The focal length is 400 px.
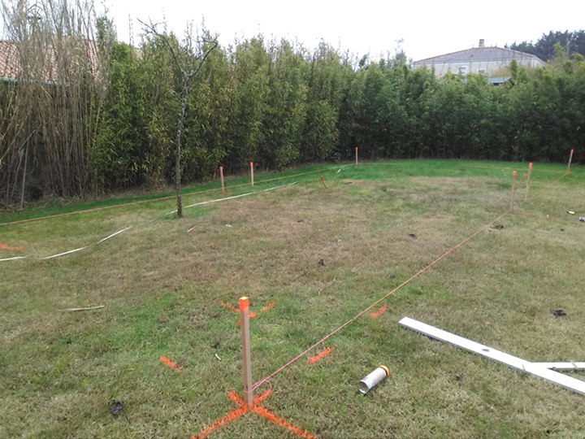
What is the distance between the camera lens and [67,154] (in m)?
5.57

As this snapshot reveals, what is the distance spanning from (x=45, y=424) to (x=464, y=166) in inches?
368

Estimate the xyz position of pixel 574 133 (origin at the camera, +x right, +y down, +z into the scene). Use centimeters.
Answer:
(649, -198, 920)

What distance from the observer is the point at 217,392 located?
1.82 meters

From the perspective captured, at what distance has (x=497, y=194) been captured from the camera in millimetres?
6125

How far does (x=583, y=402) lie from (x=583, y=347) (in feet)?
1.69

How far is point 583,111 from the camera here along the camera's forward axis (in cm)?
886

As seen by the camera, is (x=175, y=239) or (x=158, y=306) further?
(x=175, y=239)

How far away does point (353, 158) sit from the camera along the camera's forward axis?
11.0 m

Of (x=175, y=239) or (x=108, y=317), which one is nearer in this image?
(x=108, y=317)

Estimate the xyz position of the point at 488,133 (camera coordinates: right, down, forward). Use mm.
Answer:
(4948, -2161, 10055)

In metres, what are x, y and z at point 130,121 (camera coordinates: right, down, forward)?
(-2.42, -1.46, 5.94)

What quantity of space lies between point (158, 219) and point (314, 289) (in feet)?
8.96

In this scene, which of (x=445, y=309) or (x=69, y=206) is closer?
(x=445, y=309)

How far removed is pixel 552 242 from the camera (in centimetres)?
391

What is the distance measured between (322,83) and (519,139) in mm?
5084

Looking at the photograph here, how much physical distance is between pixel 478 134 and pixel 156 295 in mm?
9798

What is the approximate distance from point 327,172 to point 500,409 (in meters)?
7.06

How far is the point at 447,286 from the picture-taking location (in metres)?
2.95

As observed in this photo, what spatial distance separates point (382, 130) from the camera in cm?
1068

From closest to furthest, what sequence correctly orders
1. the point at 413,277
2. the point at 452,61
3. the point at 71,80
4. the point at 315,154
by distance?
the point at 413,277 < the point at 71,80 < the point at 315,154 < the point at 452,61

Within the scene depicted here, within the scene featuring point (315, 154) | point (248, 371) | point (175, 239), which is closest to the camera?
point (248, 371)

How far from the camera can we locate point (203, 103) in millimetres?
6660
